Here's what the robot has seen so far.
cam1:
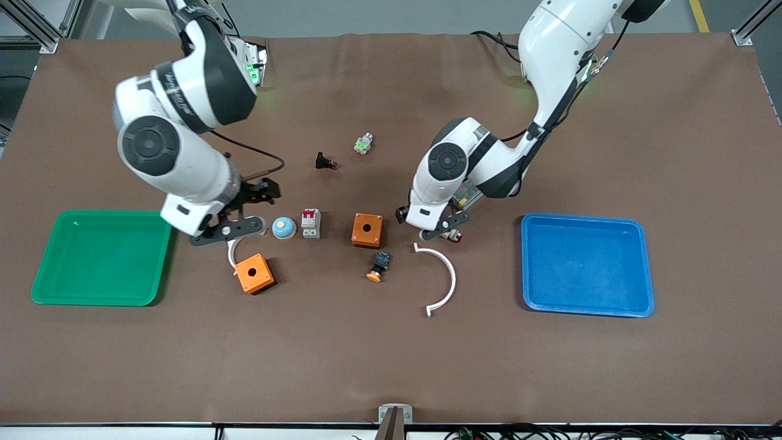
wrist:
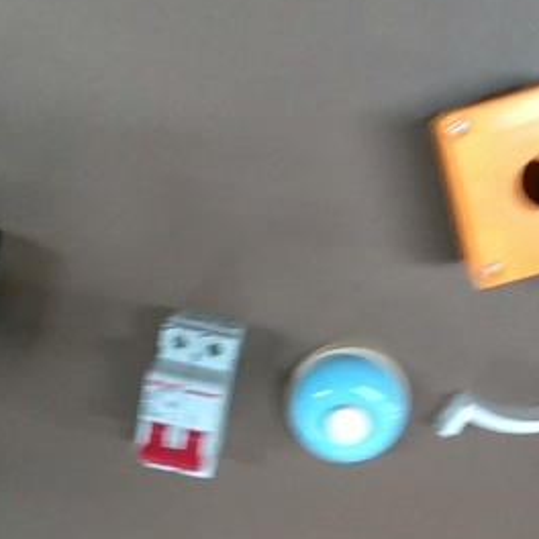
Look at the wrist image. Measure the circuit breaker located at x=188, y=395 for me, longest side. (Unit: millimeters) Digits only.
80
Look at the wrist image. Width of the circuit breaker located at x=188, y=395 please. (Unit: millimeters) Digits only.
42
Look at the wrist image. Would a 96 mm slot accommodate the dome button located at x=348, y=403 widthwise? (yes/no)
yes
